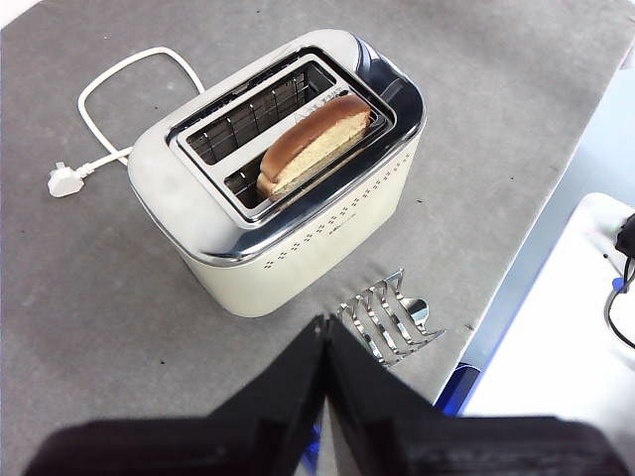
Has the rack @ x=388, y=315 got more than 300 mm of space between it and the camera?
yes

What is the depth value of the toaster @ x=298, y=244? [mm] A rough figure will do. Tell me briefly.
Roughly 371 mm from the viewpoint.

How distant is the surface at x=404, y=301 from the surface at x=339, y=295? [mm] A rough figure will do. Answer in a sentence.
It comes to 73 mm.

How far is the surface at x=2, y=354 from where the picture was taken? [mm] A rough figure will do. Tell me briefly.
473 mm, roughly.

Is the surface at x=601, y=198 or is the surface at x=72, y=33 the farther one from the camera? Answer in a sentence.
The more distant is the surface at x=72, y=33.

